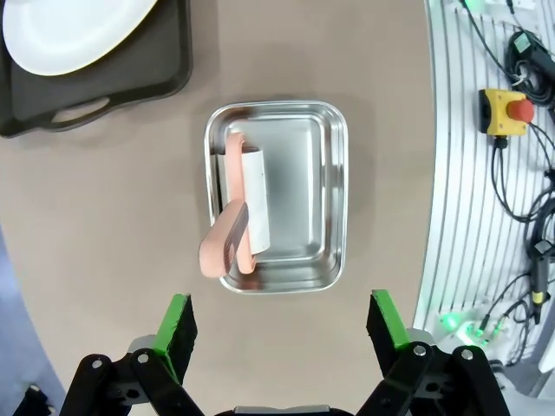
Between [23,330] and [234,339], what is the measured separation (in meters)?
1.93

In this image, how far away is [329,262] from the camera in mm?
333

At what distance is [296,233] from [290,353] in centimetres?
17.6

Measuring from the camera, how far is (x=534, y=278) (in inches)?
20.95

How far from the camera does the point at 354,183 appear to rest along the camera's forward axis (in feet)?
1.12

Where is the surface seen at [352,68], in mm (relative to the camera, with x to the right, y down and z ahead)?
(82, -155, 308)

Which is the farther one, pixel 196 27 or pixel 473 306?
pixel 473 306

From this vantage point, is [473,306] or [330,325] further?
[473,306]

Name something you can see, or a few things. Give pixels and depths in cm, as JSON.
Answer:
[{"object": "pan", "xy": [277, 195], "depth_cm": 34.2}]

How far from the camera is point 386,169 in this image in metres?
0.34

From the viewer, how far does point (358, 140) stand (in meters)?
0.33

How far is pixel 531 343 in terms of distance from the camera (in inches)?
24.48

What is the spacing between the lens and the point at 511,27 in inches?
16.13

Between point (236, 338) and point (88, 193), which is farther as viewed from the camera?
point (236, 338)

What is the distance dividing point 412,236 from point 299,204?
14.8cm

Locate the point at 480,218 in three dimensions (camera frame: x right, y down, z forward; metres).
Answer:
(0.392, 0.011, 0.517)

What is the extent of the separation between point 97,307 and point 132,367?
36.2 centimetres

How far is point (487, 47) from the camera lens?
0.42 meters
